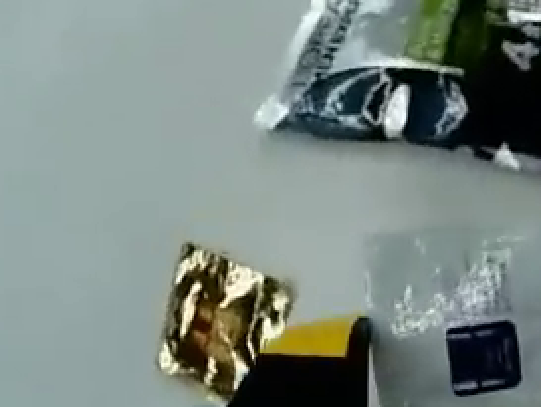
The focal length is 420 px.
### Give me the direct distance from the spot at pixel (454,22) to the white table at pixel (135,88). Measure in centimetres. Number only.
19.8

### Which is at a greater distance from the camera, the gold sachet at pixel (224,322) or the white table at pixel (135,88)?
white table

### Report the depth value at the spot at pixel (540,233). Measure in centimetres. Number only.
11.2

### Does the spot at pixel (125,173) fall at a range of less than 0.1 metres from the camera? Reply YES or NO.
NO

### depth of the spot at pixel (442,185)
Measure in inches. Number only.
6.0

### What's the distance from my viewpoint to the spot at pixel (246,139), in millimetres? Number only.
203

